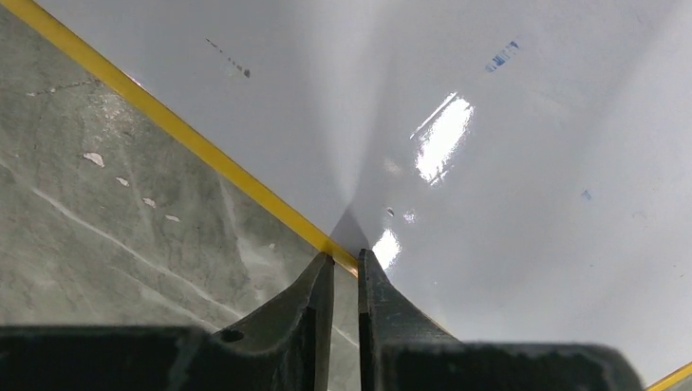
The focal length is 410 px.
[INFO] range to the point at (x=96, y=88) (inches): 4.9
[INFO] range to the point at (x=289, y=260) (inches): 6.1
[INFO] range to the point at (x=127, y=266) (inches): 6.0
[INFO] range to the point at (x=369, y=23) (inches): 4.7
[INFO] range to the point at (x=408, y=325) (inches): 3.1
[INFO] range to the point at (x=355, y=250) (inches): 6.0
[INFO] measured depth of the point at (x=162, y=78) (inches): 4.8
